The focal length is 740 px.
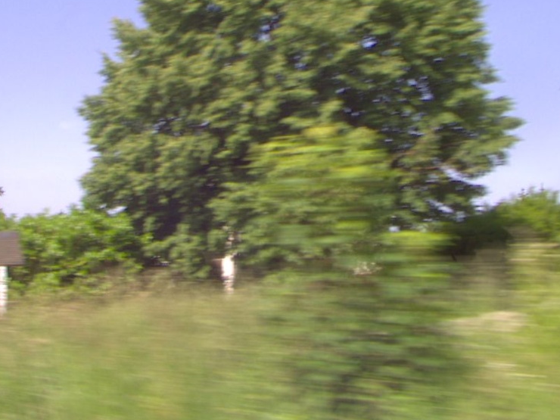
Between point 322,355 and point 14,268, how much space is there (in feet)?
45.0

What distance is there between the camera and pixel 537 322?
19.0 ft

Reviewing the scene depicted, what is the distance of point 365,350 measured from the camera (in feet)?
15.3

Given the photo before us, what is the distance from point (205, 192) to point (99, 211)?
2797 mm

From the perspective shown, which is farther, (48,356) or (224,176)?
(224,176)

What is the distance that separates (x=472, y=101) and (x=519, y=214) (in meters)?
10.5

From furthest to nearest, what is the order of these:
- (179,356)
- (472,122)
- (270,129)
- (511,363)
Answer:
1. (472,122)
2. (270,129)
3. (179,356)
4. (511,363)

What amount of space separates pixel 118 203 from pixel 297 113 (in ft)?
15.9

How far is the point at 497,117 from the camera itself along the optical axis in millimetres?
20489

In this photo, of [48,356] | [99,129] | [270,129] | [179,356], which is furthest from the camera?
[99,129]

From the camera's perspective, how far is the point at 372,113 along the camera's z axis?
16.3 metres

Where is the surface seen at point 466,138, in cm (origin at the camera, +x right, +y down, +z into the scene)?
(444, -164, 1863)

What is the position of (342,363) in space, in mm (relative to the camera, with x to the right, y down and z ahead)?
(391, 957, 4830)

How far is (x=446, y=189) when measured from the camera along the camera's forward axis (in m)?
18.3

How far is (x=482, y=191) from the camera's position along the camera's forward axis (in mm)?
18295

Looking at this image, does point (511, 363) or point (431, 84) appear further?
point (431, 84)

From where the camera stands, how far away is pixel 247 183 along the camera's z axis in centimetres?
1642

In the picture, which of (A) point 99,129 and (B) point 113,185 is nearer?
(B) point 113,185

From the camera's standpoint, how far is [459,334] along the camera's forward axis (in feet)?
17.6

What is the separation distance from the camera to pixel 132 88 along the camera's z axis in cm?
1829

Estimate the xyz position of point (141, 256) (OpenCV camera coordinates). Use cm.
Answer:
(-332, 105, 1751)

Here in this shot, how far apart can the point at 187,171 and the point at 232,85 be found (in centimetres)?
207

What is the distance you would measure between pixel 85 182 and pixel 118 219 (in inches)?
70.4
